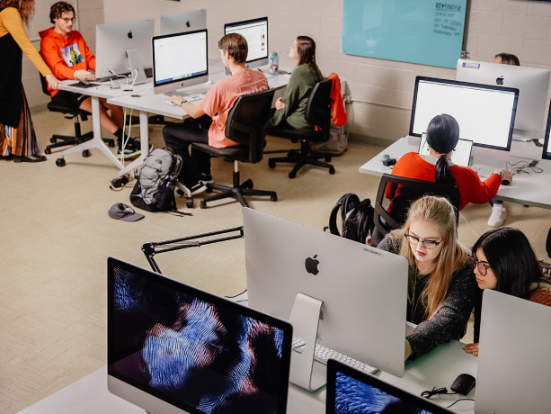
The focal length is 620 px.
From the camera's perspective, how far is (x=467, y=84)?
3.42 m

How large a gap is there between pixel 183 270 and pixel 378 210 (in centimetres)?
124

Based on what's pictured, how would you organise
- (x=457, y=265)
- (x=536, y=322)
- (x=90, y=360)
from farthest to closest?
1. (x=90, y=360)
2. (x=457, y=265)
3. (x=536, y=322)

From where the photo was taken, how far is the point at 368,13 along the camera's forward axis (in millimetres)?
5404

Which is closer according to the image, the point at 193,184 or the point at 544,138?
the point at 544,138

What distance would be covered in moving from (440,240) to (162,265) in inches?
78.9

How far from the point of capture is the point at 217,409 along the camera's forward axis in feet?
4.91

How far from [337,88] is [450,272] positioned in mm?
3056

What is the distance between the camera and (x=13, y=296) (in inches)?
129

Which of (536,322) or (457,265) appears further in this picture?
(457,265)

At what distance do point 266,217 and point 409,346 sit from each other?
591mm

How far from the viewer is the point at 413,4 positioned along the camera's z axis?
5183 millimetres

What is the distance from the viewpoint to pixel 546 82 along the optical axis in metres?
3.60

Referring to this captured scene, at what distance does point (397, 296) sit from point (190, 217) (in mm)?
2864

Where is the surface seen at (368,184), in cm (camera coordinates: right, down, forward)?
(75, -18, 495)

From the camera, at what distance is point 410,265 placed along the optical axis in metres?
2.10

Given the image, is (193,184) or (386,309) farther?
(193,184)

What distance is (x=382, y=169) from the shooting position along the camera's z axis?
350cm

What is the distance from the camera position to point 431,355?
6.30 ft

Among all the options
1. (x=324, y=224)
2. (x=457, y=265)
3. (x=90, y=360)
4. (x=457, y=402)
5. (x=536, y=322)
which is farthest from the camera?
(x=324, y=224)

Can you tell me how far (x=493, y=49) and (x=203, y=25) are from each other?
2.48m

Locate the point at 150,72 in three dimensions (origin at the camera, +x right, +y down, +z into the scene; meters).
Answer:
(-1.06, -1.14, 5.21)

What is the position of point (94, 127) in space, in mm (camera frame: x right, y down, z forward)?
(-1472, -648, 5026)
